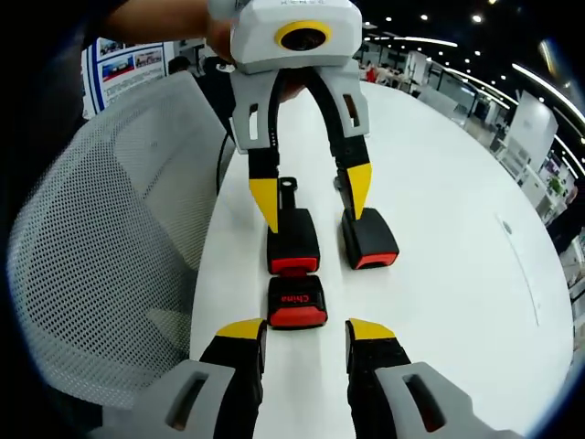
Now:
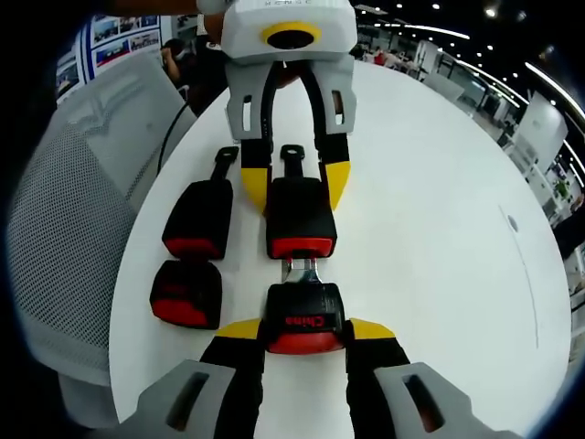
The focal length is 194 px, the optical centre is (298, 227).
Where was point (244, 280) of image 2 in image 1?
[331, 286]
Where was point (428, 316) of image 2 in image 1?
[451, 299]
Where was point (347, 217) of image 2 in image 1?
hidden
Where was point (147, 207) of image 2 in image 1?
[214, 229]
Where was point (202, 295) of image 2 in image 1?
[316, 299]
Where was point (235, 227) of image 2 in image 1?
hidden
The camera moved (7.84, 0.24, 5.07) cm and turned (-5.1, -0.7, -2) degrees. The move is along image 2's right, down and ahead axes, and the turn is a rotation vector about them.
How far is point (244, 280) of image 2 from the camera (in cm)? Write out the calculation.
Match in image 1: (331, 286)
Lens distortion: small
With the camera's turn undone = (331, 286) rotated by (5.1, 0.7, 2) degrees = (331, 269)
Disparity in x = 331 - 244 = 87 px
Pixels from centre = 331 - 298 = 33 px
Depth = (focal length · move right - pixels from centre · move ahead) / disparity = (194 · 7.84 - 33 · 5.07) / 87 = (1520.96 - 167.31) / 87 = 1353.65 / 87 = 15.6 cm
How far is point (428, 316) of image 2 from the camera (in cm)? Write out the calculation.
Match in image 1: (451, 299)
Lens distortion: too large to triangulate
Estimated depth ≈ 13.4 cm
